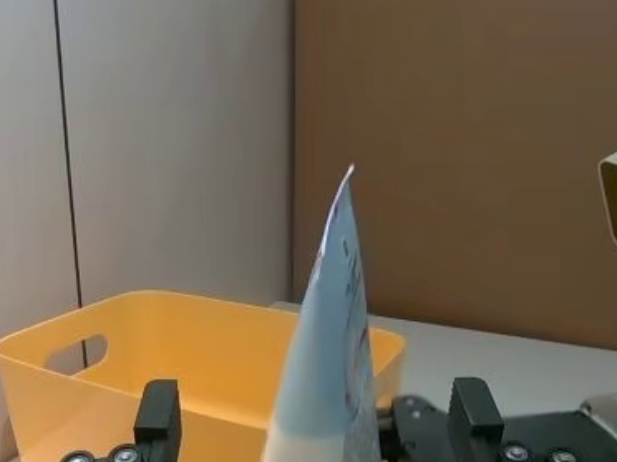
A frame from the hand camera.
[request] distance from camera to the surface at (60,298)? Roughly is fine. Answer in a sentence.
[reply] The estimated depth of the surface at (60,298) from the camera is 601 mm.
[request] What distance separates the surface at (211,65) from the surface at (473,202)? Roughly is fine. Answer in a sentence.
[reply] From the surface at (211,65) to the surface at (473,202) it is 385 mm.
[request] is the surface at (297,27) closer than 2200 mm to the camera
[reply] Yes
